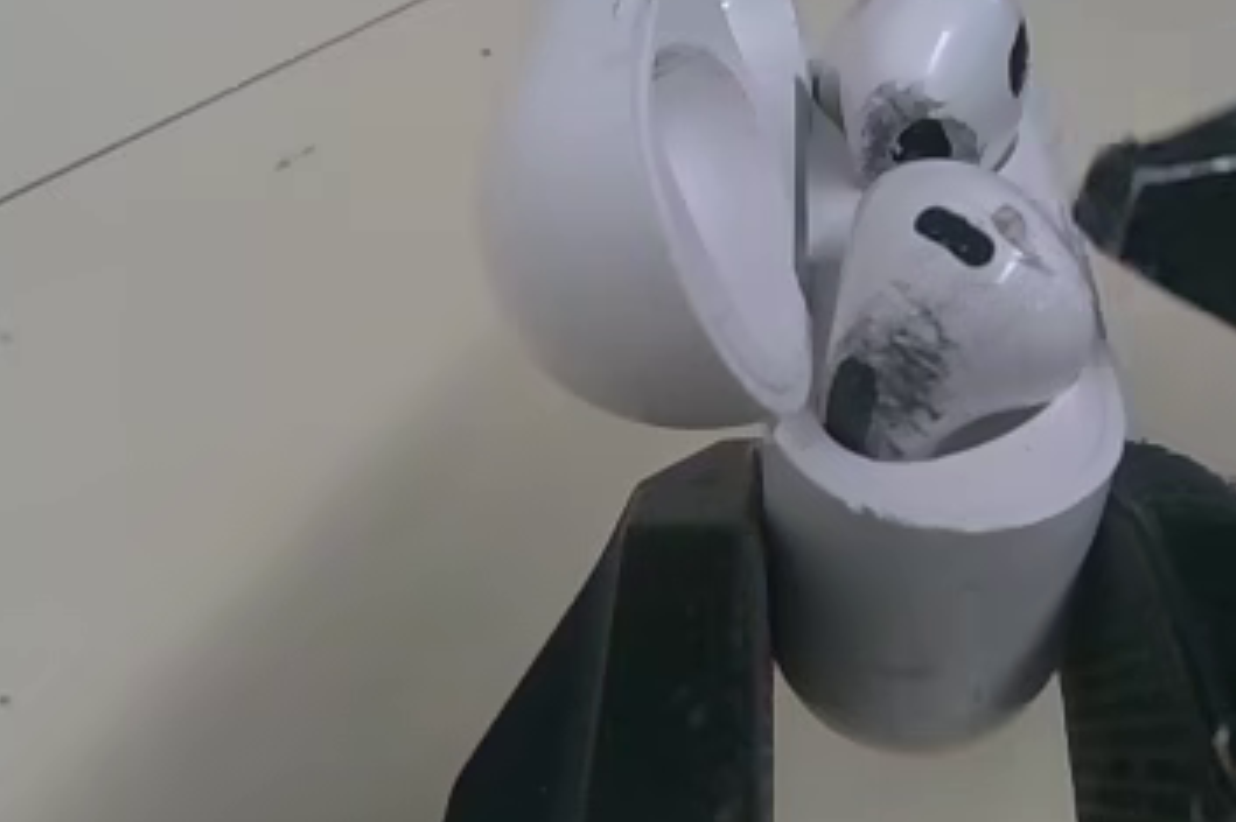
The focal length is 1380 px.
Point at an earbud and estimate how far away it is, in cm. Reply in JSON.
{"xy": [964, 323], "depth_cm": 7.1}
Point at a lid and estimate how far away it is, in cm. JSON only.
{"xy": [639, 201], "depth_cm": 6.5}
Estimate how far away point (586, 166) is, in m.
0.065
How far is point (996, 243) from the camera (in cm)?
7.2
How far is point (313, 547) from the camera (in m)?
0.197
